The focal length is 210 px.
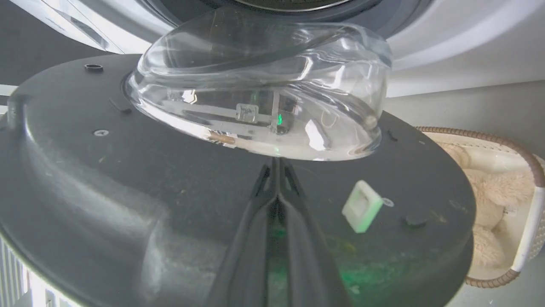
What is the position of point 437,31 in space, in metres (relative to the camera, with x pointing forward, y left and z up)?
(0.247, -0.200, 0.146)

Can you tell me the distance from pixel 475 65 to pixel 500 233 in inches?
11.50

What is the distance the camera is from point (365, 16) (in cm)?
31.5

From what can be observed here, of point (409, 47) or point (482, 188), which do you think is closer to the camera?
point (409, 47)

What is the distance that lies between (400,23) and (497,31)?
0.10 metres

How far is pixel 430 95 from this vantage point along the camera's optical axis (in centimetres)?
54.4

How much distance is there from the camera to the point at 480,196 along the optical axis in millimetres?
355

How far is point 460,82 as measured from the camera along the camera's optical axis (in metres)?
0.37

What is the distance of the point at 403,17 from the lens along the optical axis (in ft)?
0.82

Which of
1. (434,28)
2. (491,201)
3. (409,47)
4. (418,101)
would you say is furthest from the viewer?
(418,101)

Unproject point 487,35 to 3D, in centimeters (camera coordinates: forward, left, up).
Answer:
(22.4, -24.4, 13.2)

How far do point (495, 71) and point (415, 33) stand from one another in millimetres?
155

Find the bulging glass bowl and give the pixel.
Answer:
(255, 85)

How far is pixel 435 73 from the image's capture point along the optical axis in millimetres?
350

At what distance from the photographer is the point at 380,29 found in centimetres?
28.9

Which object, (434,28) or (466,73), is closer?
(434,28)

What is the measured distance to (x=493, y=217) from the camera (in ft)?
1.14

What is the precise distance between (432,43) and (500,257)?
363 mm
